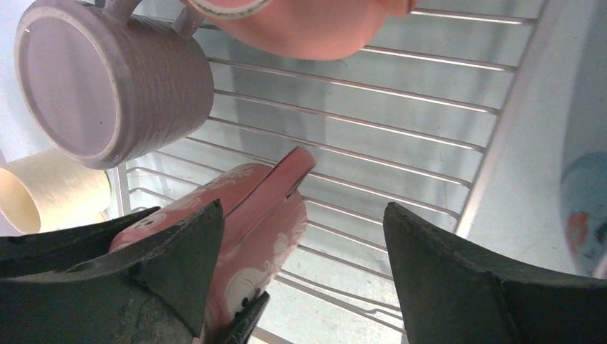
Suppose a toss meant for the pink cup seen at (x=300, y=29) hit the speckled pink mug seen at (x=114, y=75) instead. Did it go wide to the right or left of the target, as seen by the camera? left
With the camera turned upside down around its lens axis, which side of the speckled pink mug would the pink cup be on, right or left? left
